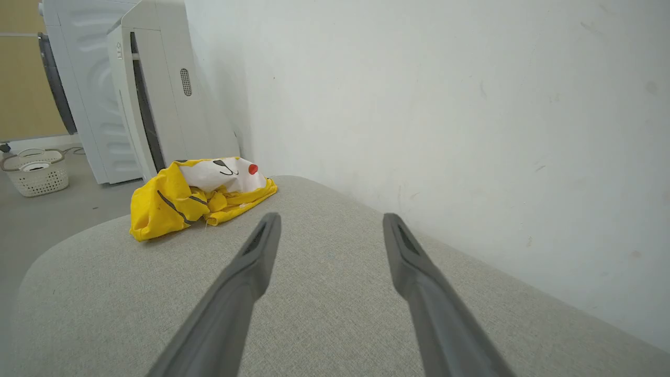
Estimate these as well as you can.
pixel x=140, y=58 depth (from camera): 73 centimetres
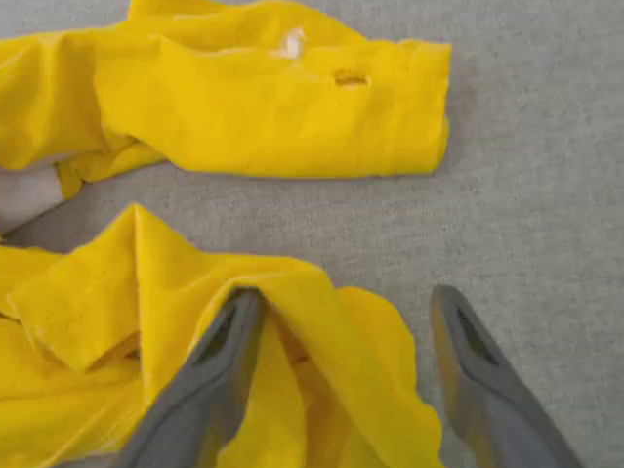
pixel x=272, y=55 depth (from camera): 17 centimetres
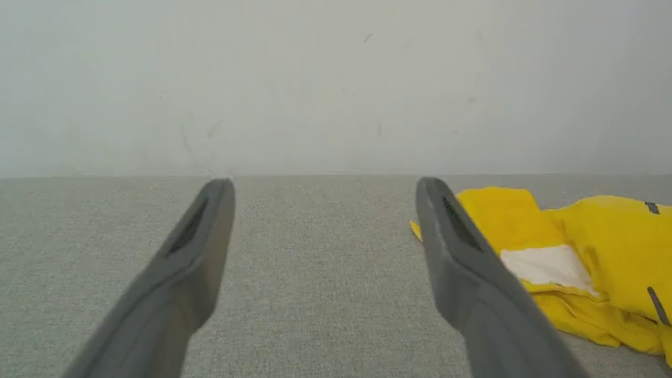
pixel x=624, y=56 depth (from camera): 60 centimetres
